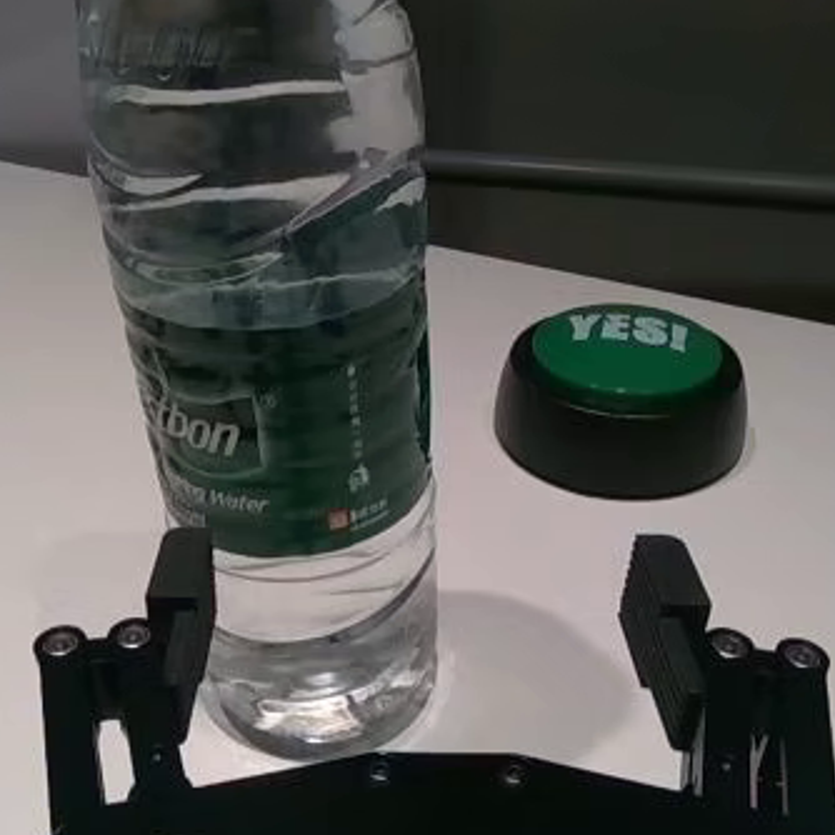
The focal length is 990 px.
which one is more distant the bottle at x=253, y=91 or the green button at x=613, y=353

The green button is more distant.

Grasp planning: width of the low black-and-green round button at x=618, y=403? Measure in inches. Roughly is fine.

3 in, roughly.

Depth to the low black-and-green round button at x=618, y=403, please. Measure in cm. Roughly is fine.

32 cm.

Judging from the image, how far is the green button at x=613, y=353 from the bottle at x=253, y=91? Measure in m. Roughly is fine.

Close to 0.20 m.

